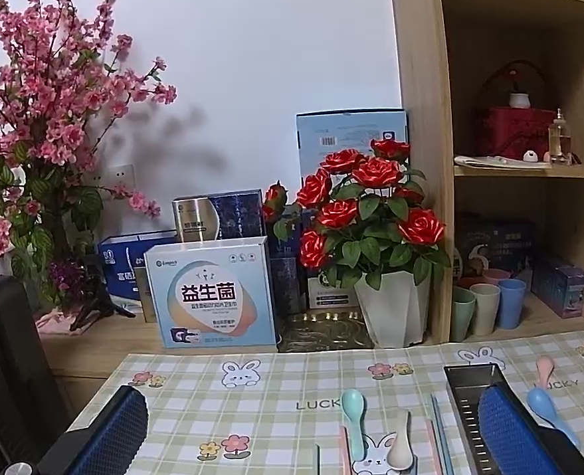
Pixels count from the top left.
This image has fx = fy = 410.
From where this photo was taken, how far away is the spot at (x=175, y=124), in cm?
109.6 centimeters
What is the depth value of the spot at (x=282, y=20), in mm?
1004 millimeters
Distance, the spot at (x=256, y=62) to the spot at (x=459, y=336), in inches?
33.7 inches
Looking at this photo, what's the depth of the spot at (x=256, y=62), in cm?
103.9 centimeters
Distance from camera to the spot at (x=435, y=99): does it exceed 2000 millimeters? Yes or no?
No
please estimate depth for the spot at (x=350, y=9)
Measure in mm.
979 millimeters
